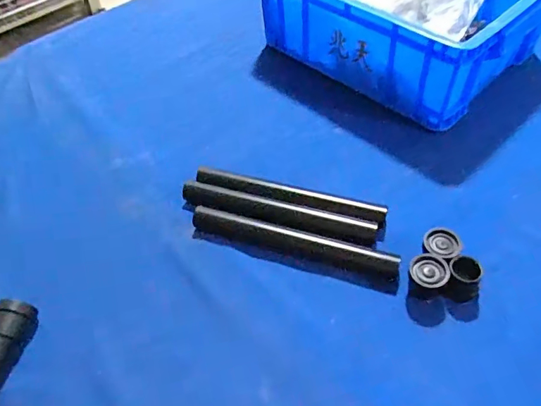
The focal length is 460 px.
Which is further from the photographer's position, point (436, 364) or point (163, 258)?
point (163, 258)

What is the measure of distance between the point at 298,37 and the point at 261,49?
76mm

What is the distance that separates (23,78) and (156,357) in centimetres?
51.4

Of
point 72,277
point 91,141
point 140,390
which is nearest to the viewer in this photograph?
point 140,390

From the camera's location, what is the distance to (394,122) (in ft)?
1.942

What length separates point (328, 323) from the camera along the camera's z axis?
0.429 metres

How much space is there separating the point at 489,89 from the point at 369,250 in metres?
0.298

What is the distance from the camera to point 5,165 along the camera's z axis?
0.592 meters

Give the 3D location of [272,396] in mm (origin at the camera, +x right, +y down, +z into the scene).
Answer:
(2, 167, 396)

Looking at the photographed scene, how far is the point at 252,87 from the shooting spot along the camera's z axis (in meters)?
0.649

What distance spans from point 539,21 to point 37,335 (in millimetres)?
688

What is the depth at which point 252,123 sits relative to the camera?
0.598 meters

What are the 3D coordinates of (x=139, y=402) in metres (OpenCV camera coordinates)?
(-0.111, 0.170, 0.391)

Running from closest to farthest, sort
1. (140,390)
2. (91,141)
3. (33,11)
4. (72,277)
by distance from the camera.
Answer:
(140,390)
(72,277)
(91,141)
(33,11)

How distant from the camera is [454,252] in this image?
1.427 ft

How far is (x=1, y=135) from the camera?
62.5 cm

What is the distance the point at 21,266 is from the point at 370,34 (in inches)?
18.97

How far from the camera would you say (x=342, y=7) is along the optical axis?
0.570 metres

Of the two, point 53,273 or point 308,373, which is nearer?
point 308,373

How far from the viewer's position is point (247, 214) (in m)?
0.504

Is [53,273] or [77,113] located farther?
[77,113]

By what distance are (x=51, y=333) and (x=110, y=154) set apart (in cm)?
24.0

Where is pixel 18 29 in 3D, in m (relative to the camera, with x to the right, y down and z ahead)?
(-1.063, -0.733, 1.936)
